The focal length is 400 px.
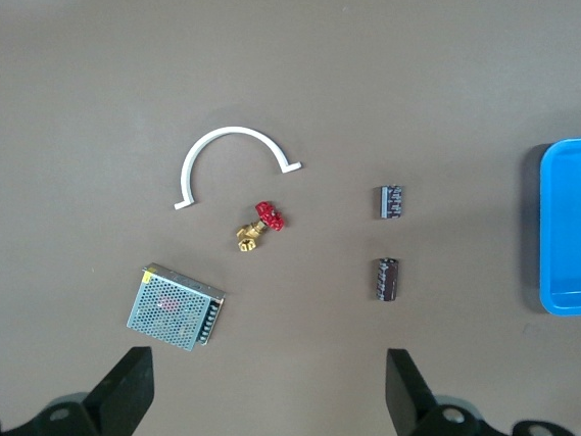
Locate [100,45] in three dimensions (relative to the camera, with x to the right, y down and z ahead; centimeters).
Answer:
(-28.5, -25.9, 59.3)

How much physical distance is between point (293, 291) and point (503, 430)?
428 mm

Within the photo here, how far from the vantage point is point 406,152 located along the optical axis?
1.951ft

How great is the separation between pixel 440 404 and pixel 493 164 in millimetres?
562

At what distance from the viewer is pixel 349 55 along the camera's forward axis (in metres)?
0.578

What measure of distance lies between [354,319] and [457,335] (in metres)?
0.169

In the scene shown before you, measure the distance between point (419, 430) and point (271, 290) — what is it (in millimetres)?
546

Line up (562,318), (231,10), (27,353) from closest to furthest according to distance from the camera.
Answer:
(231,10) → (562,318) → (27,353)

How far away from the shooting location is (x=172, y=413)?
68.2 centimetres

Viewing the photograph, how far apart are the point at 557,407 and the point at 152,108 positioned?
0.813m

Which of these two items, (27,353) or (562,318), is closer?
(562,318)

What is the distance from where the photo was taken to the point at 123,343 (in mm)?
666

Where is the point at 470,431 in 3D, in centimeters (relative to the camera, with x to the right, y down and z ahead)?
(4.5, 5.4, 9.8)

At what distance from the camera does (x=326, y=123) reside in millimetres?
594

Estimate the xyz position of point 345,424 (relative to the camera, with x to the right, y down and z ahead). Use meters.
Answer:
(0.094, 0.353, 0.669)

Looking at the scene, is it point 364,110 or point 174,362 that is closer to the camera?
point 364,110

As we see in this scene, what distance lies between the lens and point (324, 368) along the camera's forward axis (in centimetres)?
65.5

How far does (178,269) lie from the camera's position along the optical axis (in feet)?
2.103

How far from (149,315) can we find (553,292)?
63.6 cm

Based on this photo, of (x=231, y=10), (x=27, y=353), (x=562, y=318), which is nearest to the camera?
(x=231, y=10)

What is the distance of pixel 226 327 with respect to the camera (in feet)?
2.140

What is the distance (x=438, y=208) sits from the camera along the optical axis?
0.605 meters

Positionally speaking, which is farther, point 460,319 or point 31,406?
point 31,406
